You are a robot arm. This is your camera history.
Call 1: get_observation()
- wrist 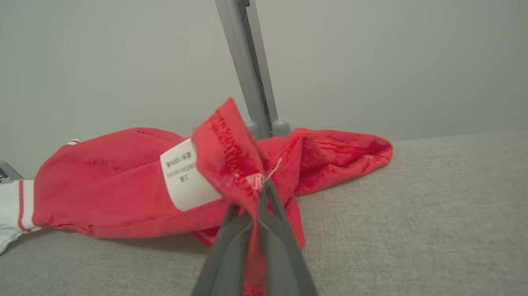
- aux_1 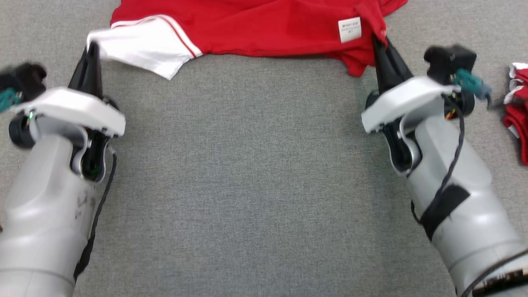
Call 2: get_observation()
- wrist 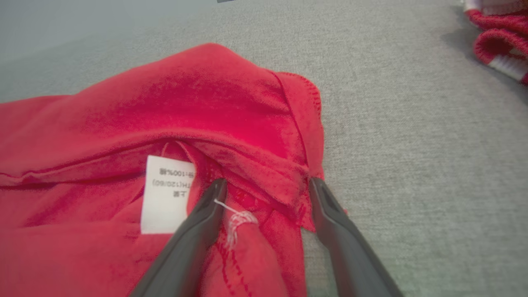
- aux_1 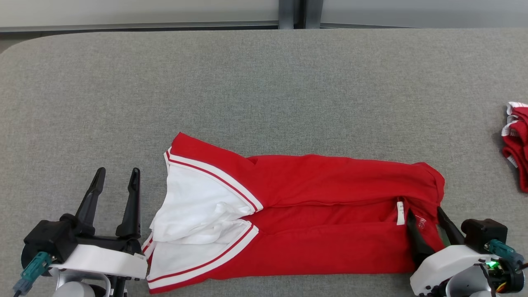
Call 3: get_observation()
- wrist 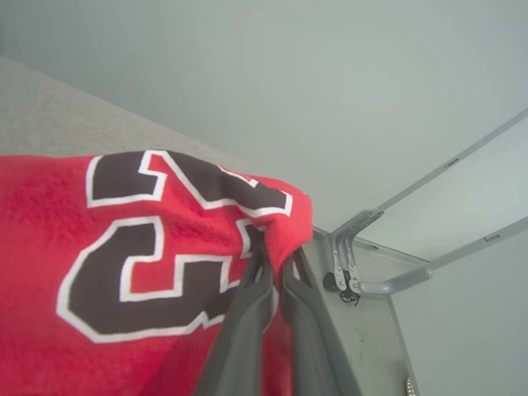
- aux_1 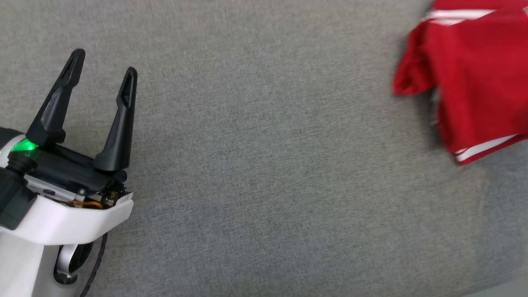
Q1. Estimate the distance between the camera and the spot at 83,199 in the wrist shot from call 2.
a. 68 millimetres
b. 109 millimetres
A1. b.

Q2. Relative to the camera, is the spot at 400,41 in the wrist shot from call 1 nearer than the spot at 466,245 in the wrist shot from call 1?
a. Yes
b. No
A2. b.

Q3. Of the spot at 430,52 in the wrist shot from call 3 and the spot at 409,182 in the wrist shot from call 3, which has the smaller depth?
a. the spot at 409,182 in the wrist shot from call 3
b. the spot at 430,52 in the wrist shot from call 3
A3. b.

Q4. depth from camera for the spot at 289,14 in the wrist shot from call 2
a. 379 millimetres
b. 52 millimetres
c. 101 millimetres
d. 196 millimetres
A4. d.

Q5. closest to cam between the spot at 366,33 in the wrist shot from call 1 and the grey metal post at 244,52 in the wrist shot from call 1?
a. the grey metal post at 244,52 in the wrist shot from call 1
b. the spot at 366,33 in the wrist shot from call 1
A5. b.

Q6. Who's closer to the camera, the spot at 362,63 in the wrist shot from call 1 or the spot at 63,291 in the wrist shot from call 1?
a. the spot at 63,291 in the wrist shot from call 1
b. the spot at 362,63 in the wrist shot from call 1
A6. a.

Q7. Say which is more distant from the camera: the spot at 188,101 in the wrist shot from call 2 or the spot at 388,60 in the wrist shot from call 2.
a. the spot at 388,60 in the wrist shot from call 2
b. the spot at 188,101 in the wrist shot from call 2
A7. a.

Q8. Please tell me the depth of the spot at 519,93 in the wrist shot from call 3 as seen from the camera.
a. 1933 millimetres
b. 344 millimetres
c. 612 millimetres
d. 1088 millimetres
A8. c.

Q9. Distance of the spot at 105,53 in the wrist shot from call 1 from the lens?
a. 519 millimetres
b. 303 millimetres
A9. a.

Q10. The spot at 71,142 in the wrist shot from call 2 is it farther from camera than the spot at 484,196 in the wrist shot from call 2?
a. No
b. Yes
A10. b.

